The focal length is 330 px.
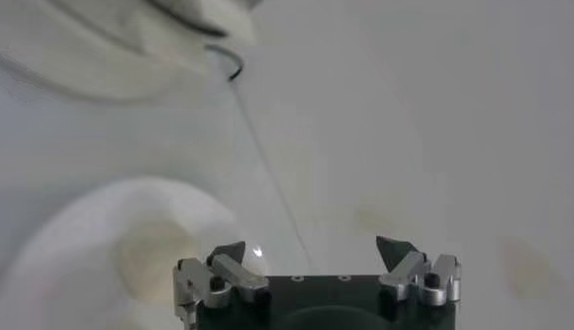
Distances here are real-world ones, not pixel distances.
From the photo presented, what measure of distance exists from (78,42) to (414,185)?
473 mm

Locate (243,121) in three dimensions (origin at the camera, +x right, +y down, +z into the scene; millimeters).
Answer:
(-82, -83, 631)

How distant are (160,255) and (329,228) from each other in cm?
31.9

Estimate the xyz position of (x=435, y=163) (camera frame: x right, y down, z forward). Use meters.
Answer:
(0.235, -0.003, 0.506)

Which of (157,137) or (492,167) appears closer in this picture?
(157,137)

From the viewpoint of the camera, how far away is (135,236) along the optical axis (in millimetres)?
323

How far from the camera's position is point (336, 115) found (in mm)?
572

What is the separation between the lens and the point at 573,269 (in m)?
0.43

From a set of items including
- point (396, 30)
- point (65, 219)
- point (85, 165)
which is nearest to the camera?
point (65, 219)

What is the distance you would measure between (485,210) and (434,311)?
413 mm

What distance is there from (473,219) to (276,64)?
43.0 centimetres

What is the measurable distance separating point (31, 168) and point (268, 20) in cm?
48.1

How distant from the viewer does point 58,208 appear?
28.8cm

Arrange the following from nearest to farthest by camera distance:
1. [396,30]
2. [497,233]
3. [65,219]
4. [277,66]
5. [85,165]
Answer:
[65,219] < [85,165] < [497,233] < [396,30] < [277,66]

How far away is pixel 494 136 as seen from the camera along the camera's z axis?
0.47m

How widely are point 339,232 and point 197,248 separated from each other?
276 mm

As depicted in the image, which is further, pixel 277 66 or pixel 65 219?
pixel 277 66

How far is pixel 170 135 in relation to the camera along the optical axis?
447 millimetres

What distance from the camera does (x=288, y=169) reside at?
0.61m

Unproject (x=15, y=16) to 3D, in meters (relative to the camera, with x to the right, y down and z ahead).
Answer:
(-0.220, -0.120, 0.272)

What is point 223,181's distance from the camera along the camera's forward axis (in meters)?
0.49

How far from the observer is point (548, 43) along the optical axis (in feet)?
1.45

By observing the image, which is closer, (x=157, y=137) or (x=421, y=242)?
(x=157, y=137)
